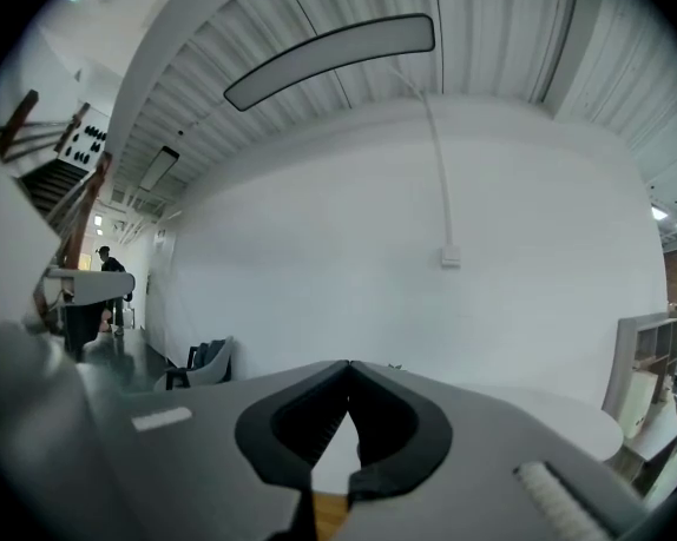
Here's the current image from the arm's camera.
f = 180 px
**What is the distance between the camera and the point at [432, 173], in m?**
0.807 meters

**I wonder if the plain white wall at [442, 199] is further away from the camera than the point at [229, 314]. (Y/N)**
N

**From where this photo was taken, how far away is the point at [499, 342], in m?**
0.572 meters

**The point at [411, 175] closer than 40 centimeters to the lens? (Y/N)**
N

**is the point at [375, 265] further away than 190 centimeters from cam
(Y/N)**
N

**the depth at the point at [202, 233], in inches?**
63.7 inches

